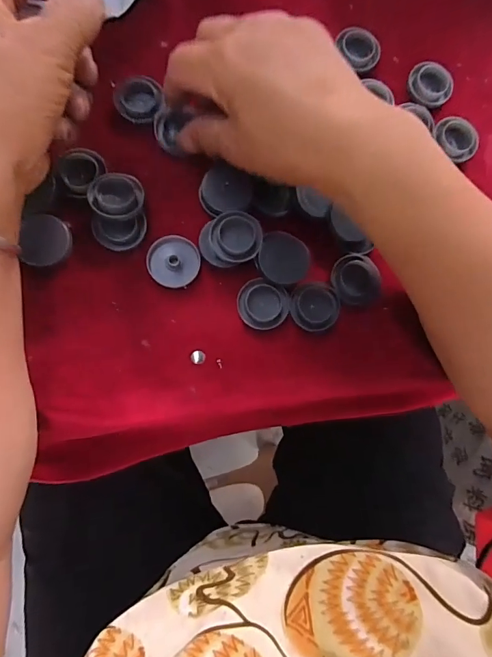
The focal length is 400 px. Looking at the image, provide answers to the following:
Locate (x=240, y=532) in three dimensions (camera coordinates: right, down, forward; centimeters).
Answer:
(-0.5, 18.9, 37.2)

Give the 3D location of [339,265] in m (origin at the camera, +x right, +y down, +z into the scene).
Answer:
(0.063, -0.042, 0.269)

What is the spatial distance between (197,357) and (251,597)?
143 mm

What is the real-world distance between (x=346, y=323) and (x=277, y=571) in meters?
0.160

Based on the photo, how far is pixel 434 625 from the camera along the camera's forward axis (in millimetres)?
206

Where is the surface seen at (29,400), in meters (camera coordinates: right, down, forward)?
(-0.123, 0.040, 0.227)

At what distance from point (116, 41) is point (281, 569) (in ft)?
1.210

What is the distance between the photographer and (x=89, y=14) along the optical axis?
203 mm

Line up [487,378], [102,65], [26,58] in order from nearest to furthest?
[26,58] → [487,378] → [102,65]

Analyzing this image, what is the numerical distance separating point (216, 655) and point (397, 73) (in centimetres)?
39.2

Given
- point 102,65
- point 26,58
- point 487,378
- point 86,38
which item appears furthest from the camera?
point 102,65

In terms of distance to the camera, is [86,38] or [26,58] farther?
[86,38]

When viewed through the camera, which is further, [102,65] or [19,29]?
[102,65]

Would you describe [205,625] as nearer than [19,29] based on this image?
No

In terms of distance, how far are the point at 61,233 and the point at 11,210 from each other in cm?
5.9

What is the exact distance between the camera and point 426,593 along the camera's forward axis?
220mm

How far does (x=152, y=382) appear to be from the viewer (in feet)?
0.827

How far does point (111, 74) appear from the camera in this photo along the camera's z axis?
0.915 ft

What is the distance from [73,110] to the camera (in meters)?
0.219

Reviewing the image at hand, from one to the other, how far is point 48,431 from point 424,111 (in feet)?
1.106

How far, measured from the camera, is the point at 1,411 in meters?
0.208

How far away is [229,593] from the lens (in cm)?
23.0

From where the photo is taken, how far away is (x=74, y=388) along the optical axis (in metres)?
0.244
